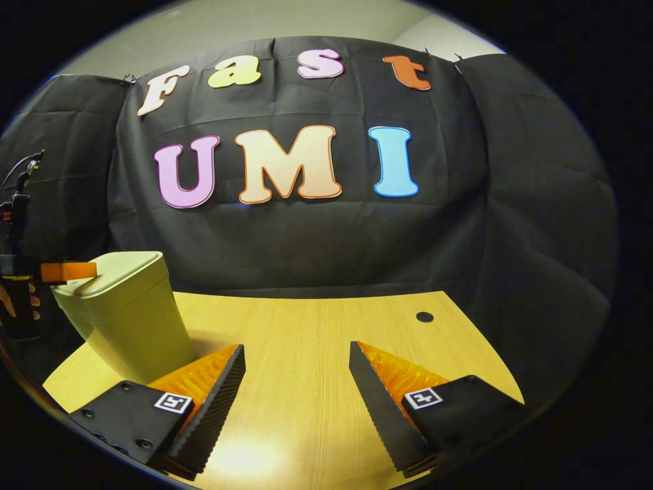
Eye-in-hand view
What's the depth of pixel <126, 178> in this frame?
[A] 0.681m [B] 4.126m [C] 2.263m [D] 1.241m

A

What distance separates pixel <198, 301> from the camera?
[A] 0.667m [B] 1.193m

A

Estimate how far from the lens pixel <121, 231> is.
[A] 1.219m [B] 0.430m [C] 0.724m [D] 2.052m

C

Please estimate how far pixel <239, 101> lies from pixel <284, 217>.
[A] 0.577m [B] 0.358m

A

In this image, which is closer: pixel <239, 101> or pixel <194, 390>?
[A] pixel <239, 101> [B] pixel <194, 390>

B

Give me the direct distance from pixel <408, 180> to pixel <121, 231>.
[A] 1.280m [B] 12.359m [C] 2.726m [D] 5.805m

A

